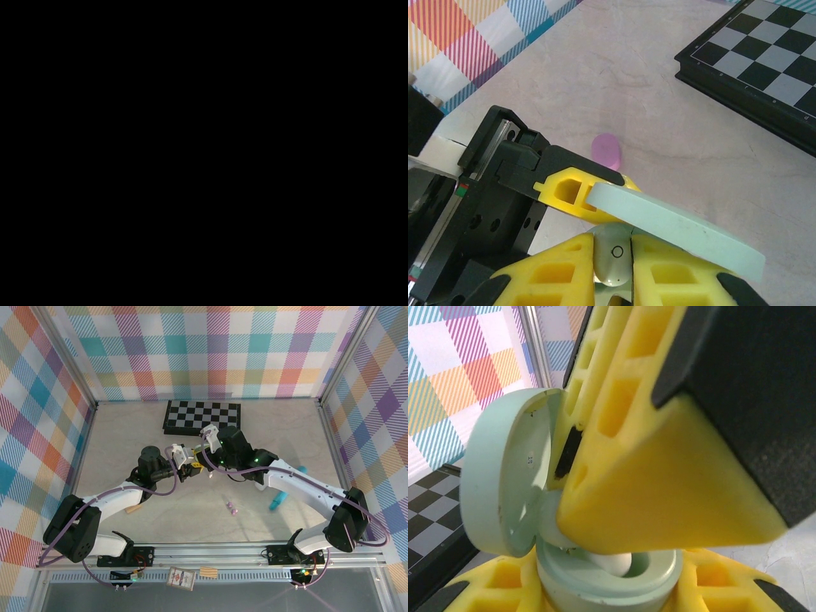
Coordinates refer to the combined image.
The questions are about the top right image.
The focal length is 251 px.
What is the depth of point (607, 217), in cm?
10.7
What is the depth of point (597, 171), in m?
0.112
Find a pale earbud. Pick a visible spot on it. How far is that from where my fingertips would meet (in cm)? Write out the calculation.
Where the fingertips would meet: at (612, 248), depth ~ 9.3 cm
Pale earbud: at (613, 268), depth ~ 8.3 cm
Ahead = object depth - fingertip depth = 8.3 - 9.3 = -1.0 cm
Right of the fingertips ~ 0.0 cm
Down from the fingertips ~ 0.3 cm
Distance = sqrt(ahead**2 + right**2 + down**2) = sqrt((-1.0)**2 + 0.0**2 + 0.3**2) = 1.0 cm
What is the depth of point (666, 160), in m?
0.358
